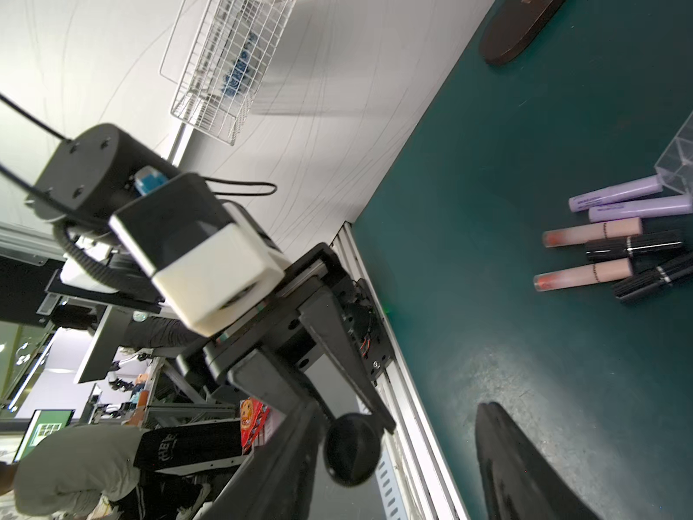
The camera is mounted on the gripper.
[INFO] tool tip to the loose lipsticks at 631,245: 31.1cm.
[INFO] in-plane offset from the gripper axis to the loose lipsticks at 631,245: Right 23.6cm; down 3.4cm.
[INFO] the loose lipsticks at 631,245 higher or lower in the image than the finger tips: Higher.
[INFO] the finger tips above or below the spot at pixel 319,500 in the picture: Above.
